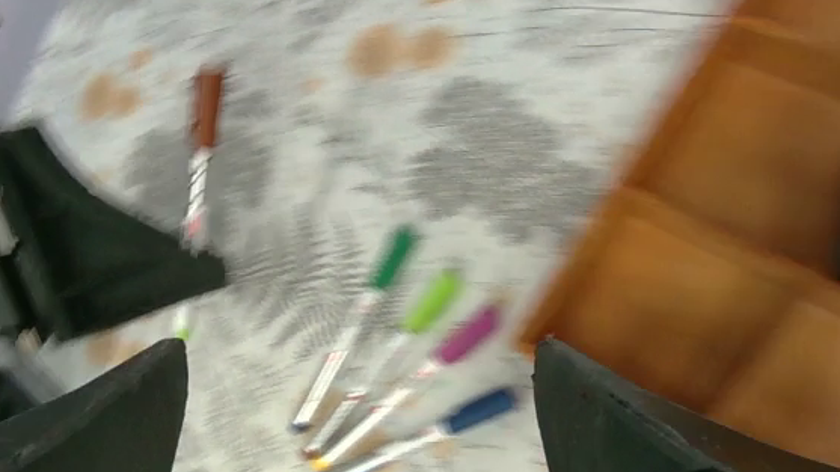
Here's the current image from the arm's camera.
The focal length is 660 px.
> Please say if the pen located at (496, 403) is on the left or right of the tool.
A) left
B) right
B
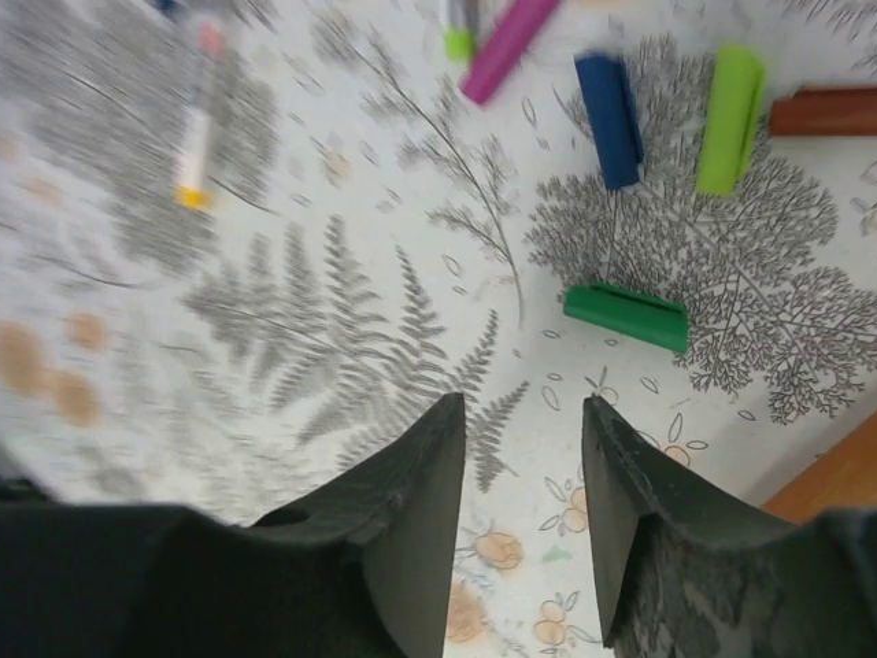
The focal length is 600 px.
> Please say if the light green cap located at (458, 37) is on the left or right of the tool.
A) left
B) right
A
